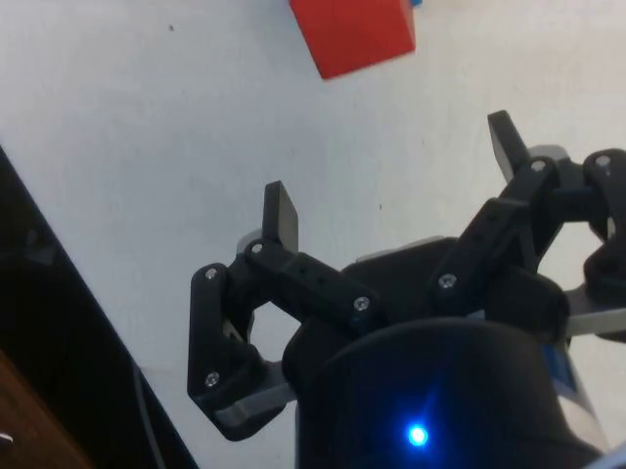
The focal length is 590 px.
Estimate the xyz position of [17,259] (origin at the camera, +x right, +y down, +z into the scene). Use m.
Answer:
(-0.795, 0.039, 1.602)

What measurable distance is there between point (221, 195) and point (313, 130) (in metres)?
0.102

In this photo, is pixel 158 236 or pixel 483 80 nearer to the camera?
pixel 483 80

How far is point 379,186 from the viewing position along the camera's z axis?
46.7cm

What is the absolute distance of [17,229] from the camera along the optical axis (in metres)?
1.532

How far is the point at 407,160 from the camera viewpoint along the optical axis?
0.449m

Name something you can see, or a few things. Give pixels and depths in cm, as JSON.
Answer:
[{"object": "red cube", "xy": [352, 35], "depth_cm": 27.4}]

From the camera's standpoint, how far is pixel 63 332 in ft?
4.047

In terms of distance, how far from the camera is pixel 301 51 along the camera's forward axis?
39.6 centimetres

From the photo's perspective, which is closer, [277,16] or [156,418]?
[277,16]

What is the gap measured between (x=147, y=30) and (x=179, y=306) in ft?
0.940

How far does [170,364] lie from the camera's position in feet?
2.201

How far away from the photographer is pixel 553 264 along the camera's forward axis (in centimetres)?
51.1

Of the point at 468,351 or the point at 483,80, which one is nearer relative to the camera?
the point at 468,351

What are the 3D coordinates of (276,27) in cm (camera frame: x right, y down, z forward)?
(-2.5, -14.0, 38.6)

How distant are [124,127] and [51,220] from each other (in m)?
0.135

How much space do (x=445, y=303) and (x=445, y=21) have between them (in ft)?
0.949

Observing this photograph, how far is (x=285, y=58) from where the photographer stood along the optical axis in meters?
0.400
